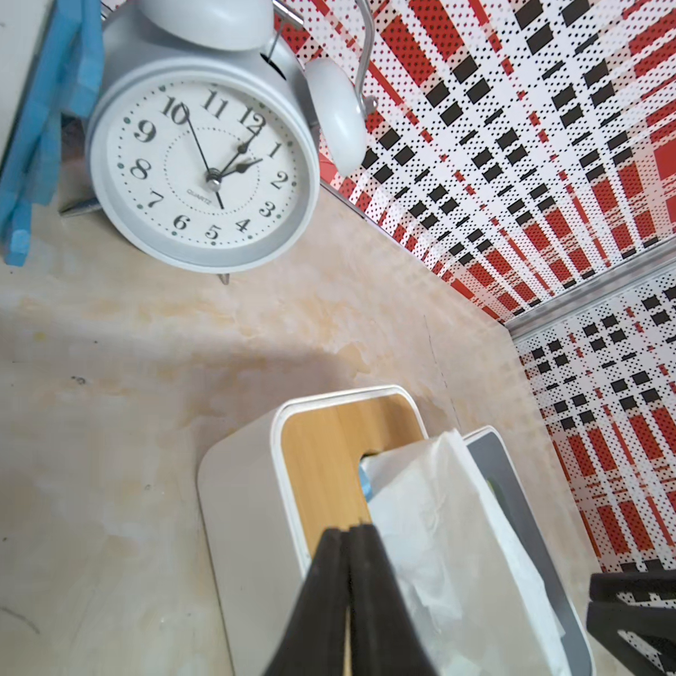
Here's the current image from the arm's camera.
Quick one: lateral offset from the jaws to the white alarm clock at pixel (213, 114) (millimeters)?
57 mm to the left
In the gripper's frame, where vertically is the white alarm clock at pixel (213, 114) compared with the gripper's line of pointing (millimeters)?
93 mm up
